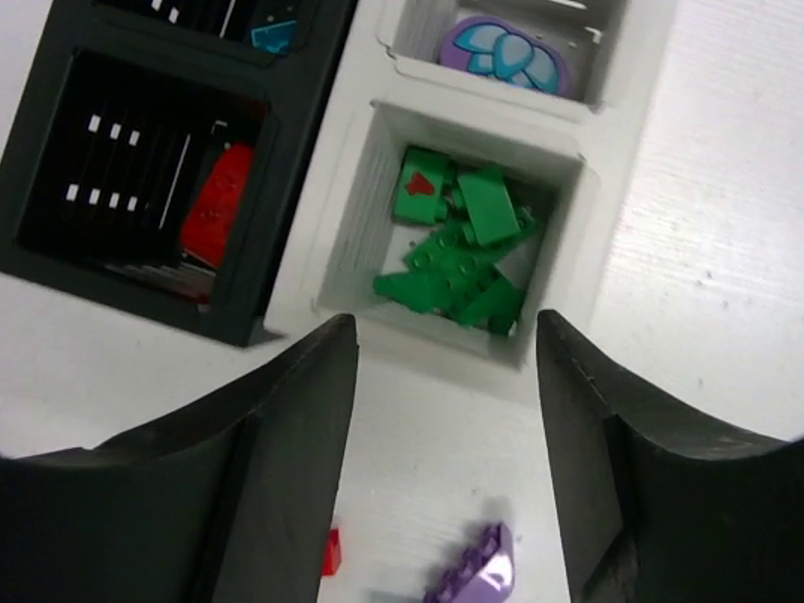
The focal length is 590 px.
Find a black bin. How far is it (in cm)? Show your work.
Location: (150, 80)
Edges: (42, 37), (320, 117)
Apparent span = √((320 - 42)² + (117 - 37)²) = 289 px
True span ≈ 10.6 cm
Distance from the camera = focal length · true span / apparent span = 590 · 10.6 / 289 = 21.6 cm
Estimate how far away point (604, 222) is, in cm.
20.0
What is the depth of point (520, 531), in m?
0.32
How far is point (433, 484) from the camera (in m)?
0.33
